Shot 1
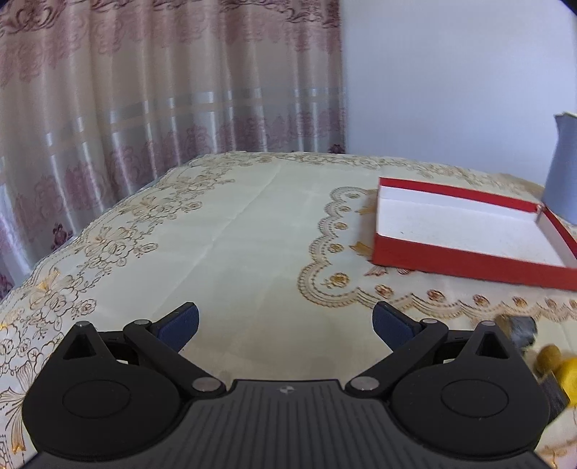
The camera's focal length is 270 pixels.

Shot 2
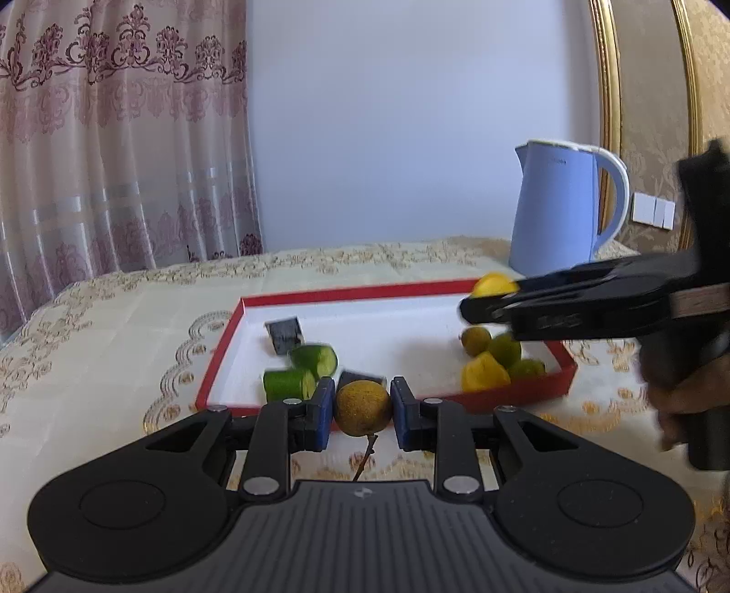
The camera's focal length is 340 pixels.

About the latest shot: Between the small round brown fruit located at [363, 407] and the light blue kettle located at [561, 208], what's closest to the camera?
the small round brown fruit

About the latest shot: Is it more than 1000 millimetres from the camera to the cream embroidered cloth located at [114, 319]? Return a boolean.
false

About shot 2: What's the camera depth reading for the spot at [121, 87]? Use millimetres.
about 608 millimetres

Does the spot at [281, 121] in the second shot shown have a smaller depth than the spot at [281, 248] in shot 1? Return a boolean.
false

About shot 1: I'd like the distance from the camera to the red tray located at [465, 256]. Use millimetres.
about 221 millimetres

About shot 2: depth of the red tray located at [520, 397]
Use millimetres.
about 248 millimetres

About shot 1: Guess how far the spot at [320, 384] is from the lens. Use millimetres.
about 60 millimetres

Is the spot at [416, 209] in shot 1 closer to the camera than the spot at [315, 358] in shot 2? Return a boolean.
false

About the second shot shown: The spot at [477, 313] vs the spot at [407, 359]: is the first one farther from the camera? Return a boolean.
false

